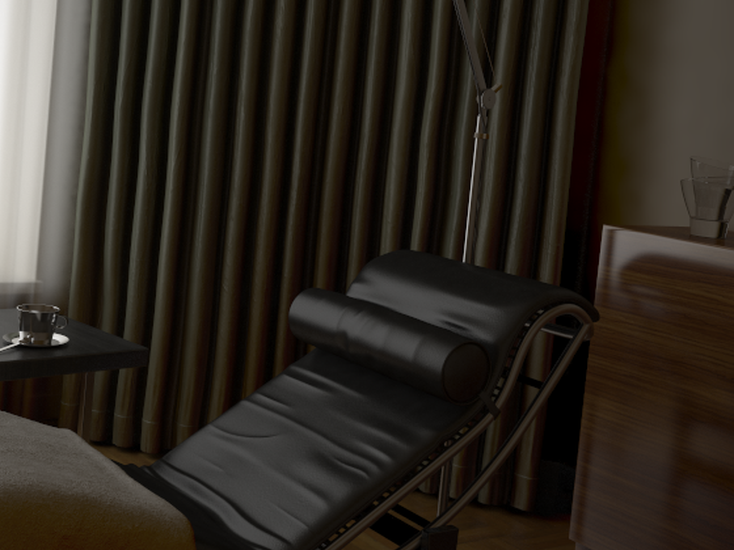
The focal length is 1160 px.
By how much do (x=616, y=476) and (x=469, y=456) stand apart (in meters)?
0.62

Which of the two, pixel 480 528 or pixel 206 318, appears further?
pixel 206 318

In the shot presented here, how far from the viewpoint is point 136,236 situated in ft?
11.6

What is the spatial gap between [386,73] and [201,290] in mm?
860

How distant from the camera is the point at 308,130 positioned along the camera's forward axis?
3456 millimetres

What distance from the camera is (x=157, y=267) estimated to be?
11.8ft

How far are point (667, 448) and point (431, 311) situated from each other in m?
0.70

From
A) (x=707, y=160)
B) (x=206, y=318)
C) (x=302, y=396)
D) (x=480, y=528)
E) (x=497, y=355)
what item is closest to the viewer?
(x=497, y=355)

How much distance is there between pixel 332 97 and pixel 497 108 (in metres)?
0.50

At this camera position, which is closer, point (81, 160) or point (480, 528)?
point (480, 528)

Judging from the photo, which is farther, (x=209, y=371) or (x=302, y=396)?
(x=209, y=371)

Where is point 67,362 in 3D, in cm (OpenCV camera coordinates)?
(-67, 19, 260)

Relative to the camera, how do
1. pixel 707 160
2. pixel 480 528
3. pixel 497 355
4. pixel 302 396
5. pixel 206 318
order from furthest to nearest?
pixel 206 318 → pixel 480 528 → pixel 707 160 → pixel 302 396 → pixel 497 355

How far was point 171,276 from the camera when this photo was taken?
3.51m

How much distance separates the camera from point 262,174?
3.49 metres

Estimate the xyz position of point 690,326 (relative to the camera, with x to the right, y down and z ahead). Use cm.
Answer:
(75, 12, 273)

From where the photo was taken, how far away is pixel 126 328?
3.58m

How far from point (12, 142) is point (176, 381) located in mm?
898

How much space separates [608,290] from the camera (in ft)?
9.58

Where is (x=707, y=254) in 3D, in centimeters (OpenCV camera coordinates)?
(78, -5, 268)

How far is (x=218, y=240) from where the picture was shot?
3.56 metres

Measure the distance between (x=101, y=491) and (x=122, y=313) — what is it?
1.77 m

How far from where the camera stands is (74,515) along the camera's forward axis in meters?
1.82
